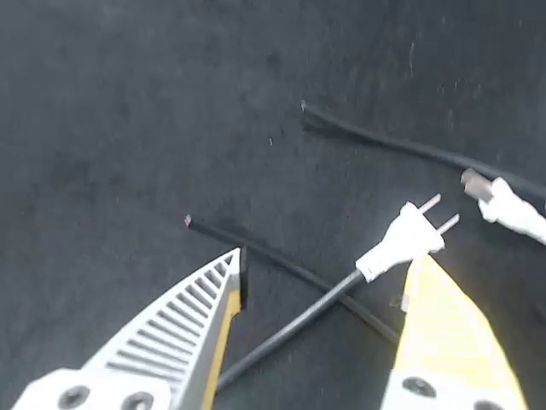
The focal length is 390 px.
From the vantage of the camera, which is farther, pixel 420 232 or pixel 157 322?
pixel 420 232

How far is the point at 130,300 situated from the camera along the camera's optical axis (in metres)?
0.19

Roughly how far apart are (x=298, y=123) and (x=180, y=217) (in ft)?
0.26

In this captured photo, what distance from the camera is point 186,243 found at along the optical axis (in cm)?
19.4

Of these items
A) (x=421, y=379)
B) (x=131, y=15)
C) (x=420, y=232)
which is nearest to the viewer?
(x=421, y=379)

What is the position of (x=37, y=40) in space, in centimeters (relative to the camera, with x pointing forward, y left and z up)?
(23.3, 13.5, 9.5)

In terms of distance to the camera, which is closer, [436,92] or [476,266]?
[476,266]

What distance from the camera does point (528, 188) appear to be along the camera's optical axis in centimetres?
19.1

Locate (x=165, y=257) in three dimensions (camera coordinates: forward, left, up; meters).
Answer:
(0.193, 0.048, -0.028)

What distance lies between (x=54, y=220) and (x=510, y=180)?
0.23 metres

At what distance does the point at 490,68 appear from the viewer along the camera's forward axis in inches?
8.26

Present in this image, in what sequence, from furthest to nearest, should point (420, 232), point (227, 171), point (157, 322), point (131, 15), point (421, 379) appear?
1. point (131, 15)
2. point (227, 171)
3. point (420, 232)
4. point (157, 322)
5. point (421, 379)

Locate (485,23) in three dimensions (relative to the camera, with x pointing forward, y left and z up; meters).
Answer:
(0.218, -0.125, 0.099)

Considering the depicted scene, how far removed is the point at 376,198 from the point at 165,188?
0.11m

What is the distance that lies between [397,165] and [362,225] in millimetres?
37

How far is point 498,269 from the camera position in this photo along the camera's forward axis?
18.2 cm

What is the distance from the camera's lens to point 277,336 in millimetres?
177

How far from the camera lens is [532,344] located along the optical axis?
6.78 inches

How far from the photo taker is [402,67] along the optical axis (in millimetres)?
213

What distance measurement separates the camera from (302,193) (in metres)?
0.20

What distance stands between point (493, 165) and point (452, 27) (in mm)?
83

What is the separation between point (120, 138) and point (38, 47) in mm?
83

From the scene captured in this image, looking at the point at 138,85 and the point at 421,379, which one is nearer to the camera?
the point at 421,379
